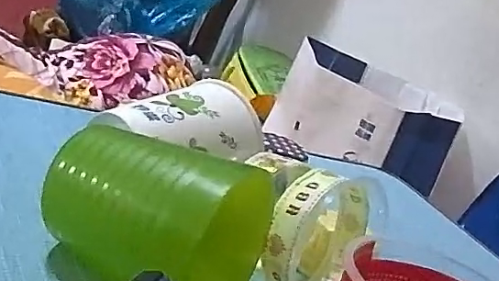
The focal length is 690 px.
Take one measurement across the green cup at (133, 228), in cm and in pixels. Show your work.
Real span ≈ 9.7 cm
Edges: (40, 202), (257, 264)
Span in pixels = √((257 − 40)² + (264 − 202)²) = 226 px
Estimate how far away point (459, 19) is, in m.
1.19
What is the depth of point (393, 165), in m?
0.98
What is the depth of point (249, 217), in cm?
27.6
